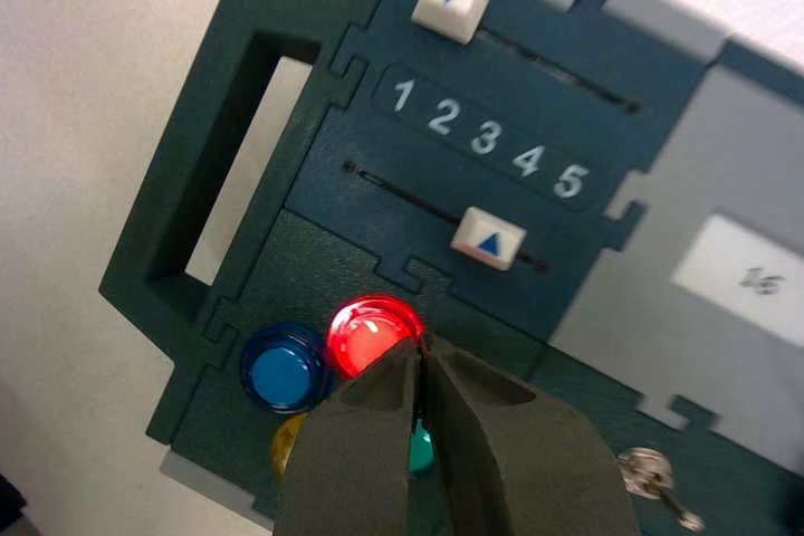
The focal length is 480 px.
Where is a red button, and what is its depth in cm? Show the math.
Position in the image: (377, 318)
Endpoints: (331, 351), (409, 306)
Size in the image = sqrt((409 - 331)**2 + (351 - 306)**2) = 90 px
Actual size ~ 3.0 cm
Distance from the camera = focal length * actual size / size in the image = 480 * 3.0 / 90 = 16.0 cm
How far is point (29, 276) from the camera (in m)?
0.26
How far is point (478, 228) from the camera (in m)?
0.14
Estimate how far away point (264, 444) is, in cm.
17.2
